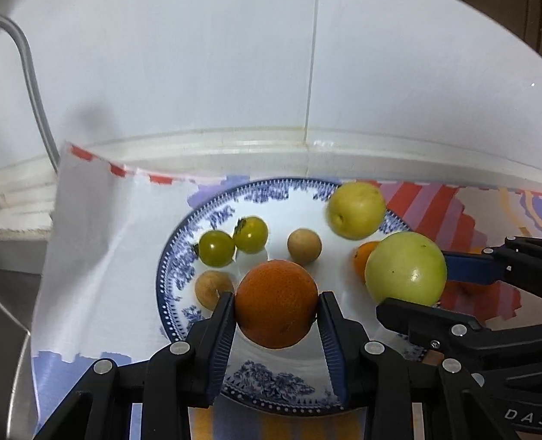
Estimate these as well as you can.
Q1. How far back from the lens is the spot at [347, 332]? Give it in millimetres. Leave out the unit.
A1. 82

Q2. depth from camera for the spot at [262, 307]
Give it in millimetres. Leave out the unit.
A2. 96

Q3. Is the spot at [179, 279] nearer the camera than the spot at [404, 171], or is it the reverse?
A3. spot at [179, 279]

